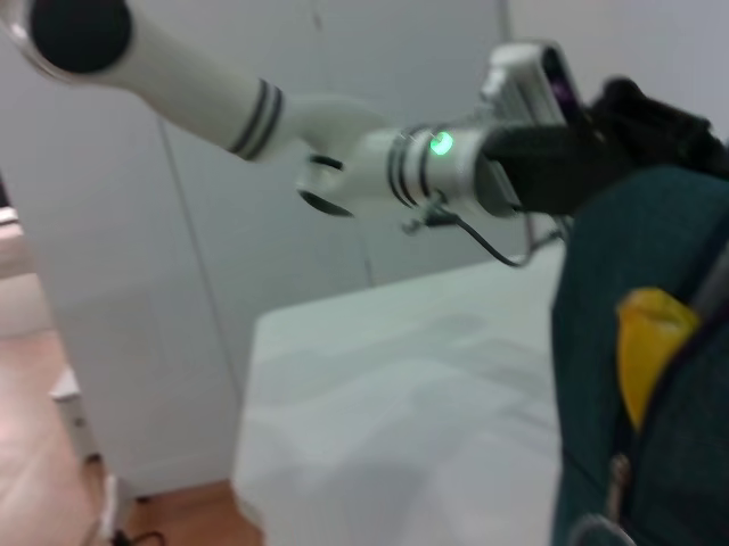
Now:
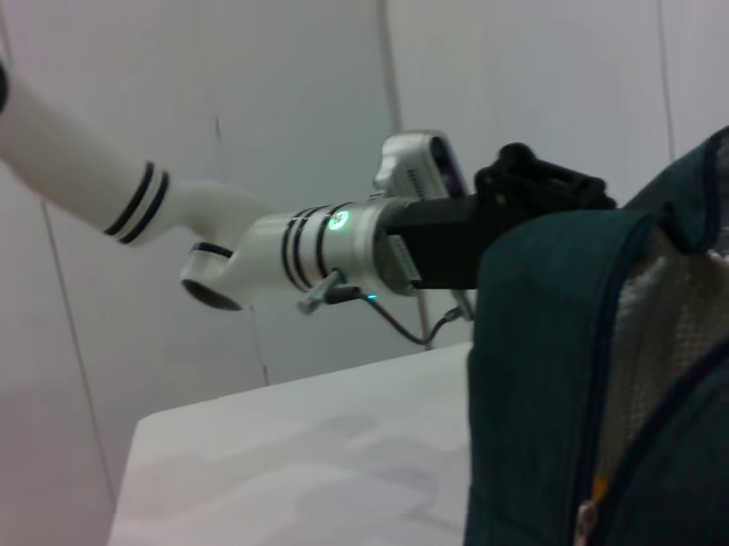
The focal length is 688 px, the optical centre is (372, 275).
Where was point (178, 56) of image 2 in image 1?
out of view
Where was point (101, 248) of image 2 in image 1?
[215, 150]
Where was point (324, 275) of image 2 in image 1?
[426, 194]
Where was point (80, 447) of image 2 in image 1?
[206, 334]
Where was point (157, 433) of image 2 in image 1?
[278, 329]
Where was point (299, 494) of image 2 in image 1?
[407, 389]
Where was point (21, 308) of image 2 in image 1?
[147, 208]
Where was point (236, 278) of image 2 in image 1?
[346, 189]
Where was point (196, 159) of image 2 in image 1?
[300, 59]
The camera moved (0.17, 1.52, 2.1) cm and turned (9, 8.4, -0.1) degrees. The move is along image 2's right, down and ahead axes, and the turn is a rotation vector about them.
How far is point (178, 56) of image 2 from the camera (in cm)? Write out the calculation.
In image 1: out of view, so can't triangulate
Depth ≈ 127.5 cm
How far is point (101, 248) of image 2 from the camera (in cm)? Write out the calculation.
In image 1: (215, 150)
Lens distortion: small
Corrected for the turn = (215, 150) rotated by (-9, -8.4, 0.1) degrees = (108, 256)
Parallax in y = 256 - 248 = 8 px, too small to triangulate
Depth ≈ 132.0 cm
